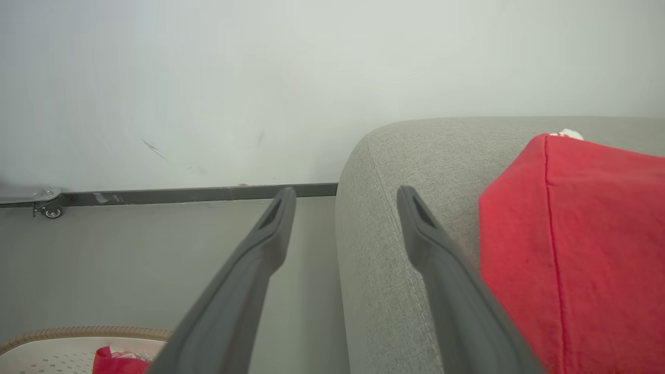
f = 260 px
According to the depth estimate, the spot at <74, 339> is 336 mm from the camera.
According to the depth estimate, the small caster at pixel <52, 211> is 669 mm from the camera.
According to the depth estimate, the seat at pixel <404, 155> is 299 mm from the camera.
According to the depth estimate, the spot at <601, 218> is 115 mm from the camera.
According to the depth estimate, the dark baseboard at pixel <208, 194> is 739 mm from the camera.
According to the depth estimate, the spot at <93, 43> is 484 mm from the camera.
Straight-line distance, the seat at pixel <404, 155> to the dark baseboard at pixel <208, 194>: 623 mm.
